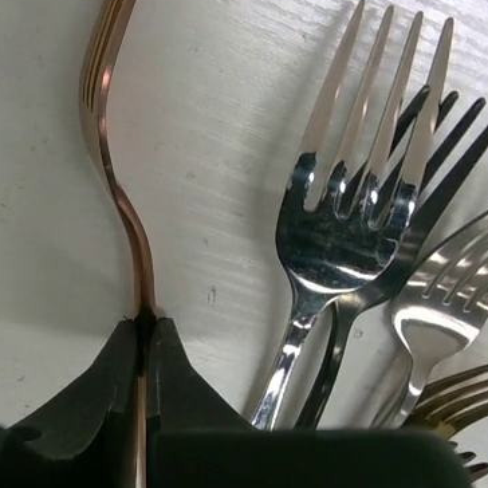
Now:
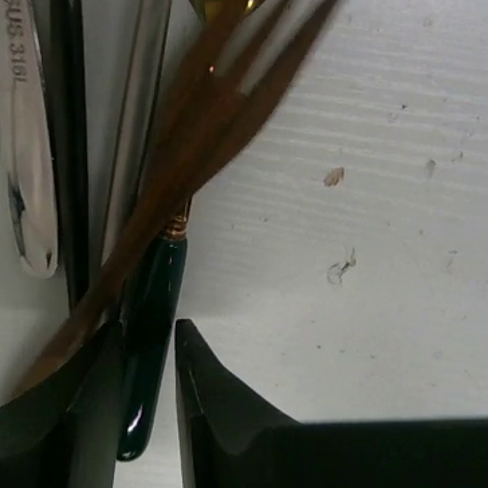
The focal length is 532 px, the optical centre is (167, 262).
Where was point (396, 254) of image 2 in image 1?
out of view
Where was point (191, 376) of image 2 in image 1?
on the gripper
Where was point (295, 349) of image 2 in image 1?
out of view
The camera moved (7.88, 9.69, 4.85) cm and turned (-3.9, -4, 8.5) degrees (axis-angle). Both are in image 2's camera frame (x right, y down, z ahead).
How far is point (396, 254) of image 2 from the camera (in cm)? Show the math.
Same point in image 1: out of view, so can't triangulate
Depth: about 14.7 cm
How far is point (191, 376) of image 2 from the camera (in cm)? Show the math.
Same point in image 1: it moves with the camera, so can't triangulate
Depth: about 10.1 cm
